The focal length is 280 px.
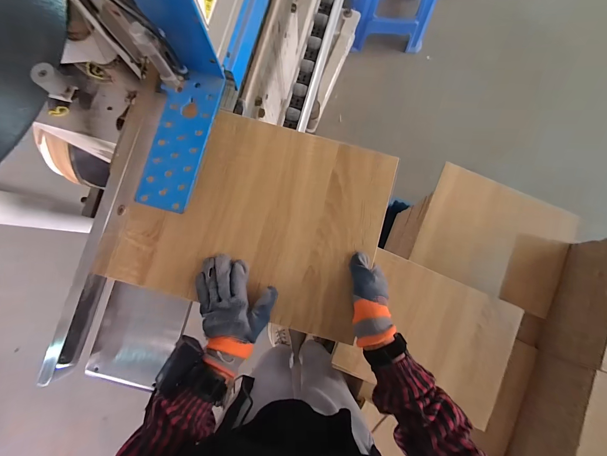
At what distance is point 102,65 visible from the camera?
0.667 metres

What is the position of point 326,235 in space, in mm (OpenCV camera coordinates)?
(39, 13, 483)

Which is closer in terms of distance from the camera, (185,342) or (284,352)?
(185,342)

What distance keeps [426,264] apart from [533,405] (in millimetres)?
447

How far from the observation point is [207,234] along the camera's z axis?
1.603 ft

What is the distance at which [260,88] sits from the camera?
0.597m

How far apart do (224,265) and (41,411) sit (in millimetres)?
1450

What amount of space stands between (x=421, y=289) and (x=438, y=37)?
1.344m

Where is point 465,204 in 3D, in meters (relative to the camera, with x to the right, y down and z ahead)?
(0.497, -0.072, 0.868)

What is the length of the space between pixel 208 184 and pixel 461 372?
2.538 feet

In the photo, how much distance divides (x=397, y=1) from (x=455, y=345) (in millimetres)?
1672

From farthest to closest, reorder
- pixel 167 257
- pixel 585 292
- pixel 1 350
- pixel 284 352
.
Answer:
pixel 1 350
pixel 284 352
pixel 585 292
pixel 167 257

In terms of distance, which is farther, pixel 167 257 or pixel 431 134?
pixel 431 134

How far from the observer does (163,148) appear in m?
0.439

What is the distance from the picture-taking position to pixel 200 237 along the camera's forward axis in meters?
0.487

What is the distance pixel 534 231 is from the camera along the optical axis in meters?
0.815

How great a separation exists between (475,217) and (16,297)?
6.249 ft

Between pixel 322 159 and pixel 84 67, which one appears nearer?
pixel 322 159

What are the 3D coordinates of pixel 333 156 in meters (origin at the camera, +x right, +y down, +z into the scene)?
(0.054, -0.126, 0.501)

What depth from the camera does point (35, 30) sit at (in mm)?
524

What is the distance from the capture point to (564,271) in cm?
80.4

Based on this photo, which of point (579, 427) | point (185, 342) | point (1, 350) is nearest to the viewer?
point (185, 342)

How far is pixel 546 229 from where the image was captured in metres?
0.802
